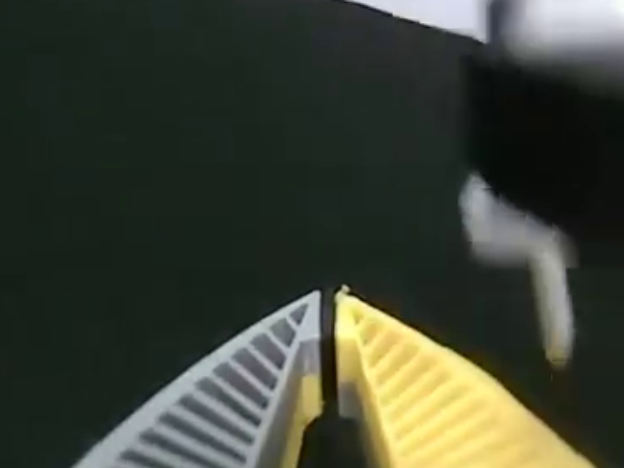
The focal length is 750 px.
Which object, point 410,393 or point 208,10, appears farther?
point 208,10

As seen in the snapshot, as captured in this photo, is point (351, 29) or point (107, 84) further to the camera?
point (351, 29)

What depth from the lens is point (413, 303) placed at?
1.126 feet

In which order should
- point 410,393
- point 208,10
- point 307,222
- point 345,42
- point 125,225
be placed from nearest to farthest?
point 410,393
point 125,225
point 307,222
point 208,10
point 345,42

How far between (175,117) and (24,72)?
0.066 meters

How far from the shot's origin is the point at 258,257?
1.041 ft

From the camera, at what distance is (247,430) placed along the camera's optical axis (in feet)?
0.318

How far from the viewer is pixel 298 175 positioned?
370 mm

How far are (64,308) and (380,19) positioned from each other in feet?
1.250

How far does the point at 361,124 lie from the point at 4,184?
21.3 centimetres

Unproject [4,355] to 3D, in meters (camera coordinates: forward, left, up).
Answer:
(0.237, 0.091, -0.036)

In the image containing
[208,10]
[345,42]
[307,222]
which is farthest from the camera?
[345,42]

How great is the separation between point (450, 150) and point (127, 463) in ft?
1.302

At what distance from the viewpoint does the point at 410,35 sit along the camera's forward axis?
0.568m

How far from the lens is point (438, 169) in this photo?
44.2 cm

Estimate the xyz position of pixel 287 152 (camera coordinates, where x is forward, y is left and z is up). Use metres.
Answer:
(0.380, 0.013, 0.041)

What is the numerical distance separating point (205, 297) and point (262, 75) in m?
0.173

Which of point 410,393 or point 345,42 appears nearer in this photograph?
point 410,393

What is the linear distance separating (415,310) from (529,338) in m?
0.068

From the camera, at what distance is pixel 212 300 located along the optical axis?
11.39 inches

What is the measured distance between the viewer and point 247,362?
0.111 metres

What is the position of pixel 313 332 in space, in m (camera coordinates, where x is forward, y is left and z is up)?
(0.116, 0.000, -0.015)

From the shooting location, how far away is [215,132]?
1.192ft
